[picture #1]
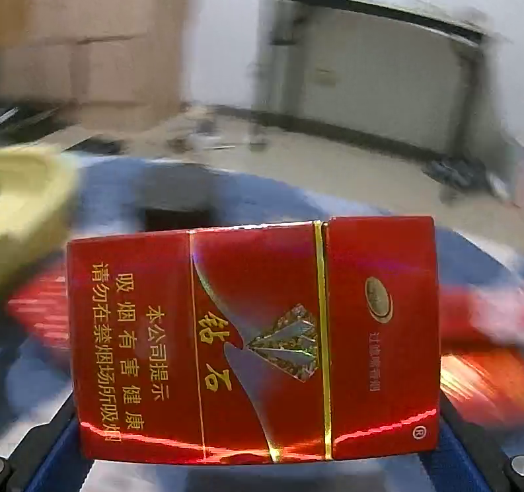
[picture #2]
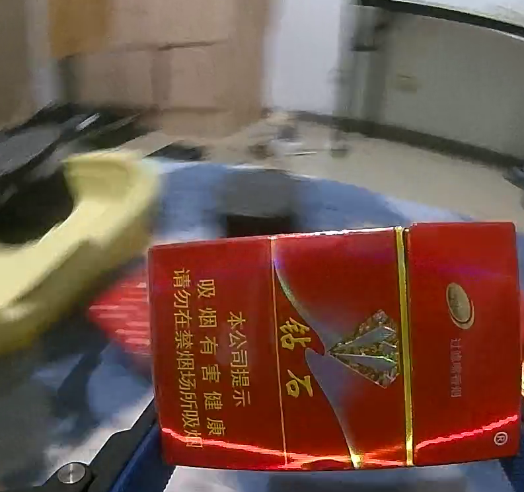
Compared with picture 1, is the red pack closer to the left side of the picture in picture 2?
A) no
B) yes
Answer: A) no
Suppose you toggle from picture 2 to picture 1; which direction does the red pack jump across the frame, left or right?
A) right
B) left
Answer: B) left
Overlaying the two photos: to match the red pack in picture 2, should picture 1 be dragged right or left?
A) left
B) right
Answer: B) right
